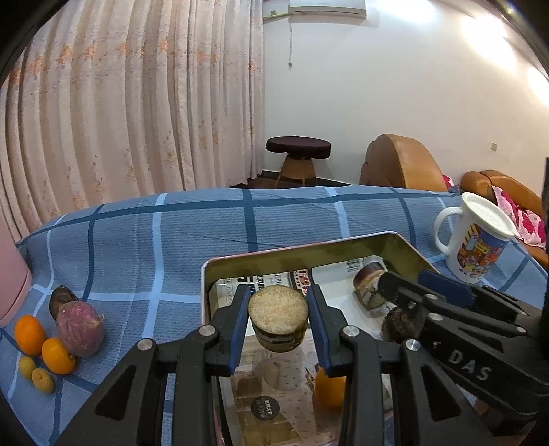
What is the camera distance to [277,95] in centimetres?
200.0

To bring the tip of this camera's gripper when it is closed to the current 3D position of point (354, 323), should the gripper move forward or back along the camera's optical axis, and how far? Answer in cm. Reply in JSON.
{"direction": "forward", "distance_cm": 3.5}

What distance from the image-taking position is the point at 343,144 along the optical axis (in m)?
2.131

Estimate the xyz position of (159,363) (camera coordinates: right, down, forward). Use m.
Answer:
(-0.045, 0.049, 0.061)

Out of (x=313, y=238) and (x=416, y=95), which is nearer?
(x=313, y=238)

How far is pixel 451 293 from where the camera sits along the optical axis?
11.9 cm

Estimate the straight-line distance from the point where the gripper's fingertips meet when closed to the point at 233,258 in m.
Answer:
0.055

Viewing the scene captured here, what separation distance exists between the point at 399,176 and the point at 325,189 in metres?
0.959

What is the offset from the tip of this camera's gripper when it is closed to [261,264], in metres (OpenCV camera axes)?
(-0.013, -0.010, 0.056)

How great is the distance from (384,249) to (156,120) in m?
1.270

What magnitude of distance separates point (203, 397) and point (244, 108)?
2148 millimetres

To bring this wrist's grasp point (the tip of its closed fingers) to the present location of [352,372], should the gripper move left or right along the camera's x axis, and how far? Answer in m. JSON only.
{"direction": "right", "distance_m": 0.026}

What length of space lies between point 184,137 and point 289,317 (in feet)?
4.534

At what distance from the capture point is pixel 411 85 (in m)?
1.440

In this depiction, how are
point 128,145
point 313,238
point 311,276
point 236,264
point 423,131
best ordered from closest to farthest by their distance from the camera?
point 236,264 < point 311,276 < point 313,238 < point 128,145 < point 423,131

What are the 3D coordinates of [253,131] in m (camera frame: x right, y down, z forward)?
(-0.244, -1.100, 2.024)

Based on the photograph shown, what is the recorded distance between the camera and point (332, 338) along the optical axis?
0.243ft

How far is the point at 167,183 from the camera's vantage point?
116.4 centimetres

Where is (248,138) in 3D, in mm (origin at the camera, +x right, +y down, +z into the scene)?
(-279, -1005, 1984)

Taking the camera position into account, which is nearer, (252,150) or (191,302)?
(191,302)

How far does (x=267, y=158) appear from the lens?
2419 millimetres

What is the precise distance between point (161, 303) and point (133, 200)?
0.141 meters

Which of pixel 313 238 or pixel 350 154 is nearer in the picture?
pixel 313 238

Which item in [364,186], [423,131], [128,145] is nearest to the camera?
[364,186]

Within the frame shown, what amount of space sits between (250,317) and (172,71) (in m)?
1.433

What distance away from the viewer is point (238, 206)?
0.226 metres

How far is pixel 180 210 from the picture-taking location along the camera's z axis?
0.706 ft
